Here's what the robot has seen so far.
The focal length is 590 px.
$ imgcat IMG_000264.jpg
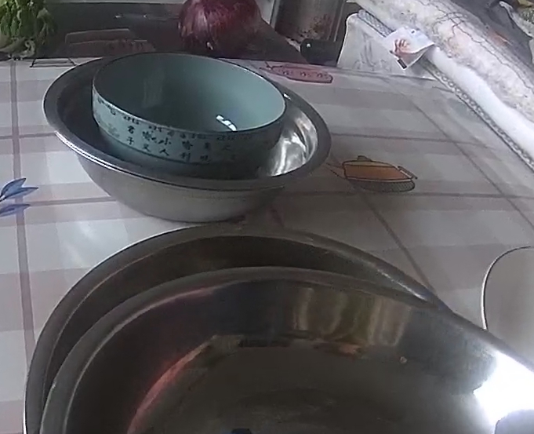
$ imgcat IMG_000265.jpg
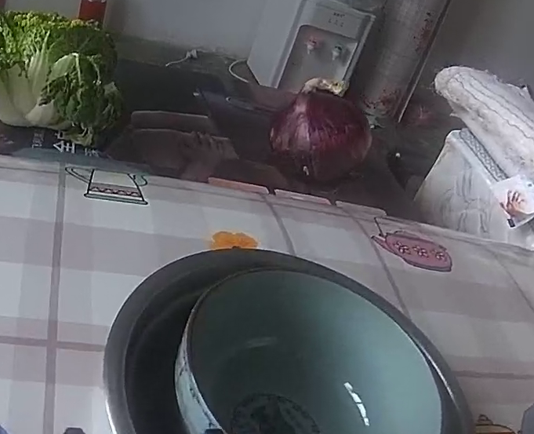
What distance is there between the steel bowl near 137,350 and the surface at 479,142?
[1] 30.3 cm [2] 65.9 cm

2

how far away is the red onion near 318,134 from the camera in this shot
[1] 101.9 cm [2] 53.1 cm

2

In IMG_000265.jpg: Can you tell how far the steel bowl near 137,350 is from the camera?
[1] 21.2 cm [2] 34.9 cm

1

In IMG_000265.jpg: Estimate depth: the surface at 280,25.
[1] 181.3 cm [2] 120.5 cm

1

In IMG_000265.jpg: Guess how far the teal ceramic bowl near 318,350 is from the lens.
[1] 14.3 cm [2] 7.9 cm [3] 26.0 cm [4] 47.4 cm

3

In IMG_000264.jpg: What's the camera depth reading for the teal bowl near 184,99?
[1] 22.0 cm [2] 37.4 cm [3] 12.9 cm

2

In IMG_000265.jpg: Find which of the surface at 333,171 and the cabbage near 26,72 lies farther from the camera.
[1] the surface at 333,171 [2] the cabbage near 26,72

1

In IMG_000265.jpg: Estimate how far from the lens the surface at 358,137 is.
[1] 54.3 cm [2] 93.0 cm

1

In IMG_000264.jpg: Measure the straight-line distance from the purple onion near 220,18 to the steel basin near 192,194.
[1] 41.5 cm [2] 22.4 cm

1

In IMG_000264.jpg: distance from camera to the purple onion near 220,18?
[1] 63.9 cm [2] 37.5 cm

1

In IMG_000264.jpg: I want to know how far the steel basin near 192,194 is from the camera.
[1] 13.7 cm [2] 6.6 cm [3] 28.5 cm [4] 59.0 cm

3

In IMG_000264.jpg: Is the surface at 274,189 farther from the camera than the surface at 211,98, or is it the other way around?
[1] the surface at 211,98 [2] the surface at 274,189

1

